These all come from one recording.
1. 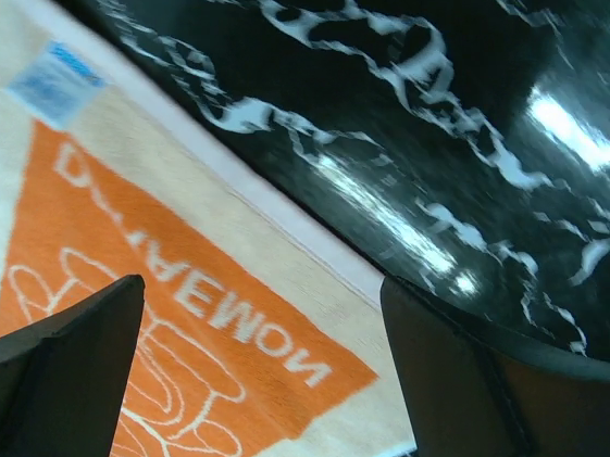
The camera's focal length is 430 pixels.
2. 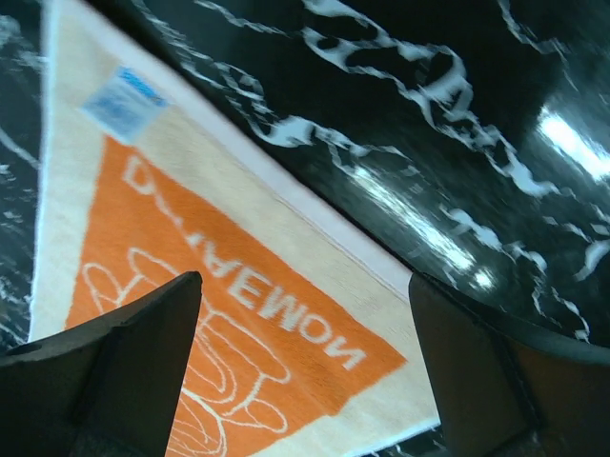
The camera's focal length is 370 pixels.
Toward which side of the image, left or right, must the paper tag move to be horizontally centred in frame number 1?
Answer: right
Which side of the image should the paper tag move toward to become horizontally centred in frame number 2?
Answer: right
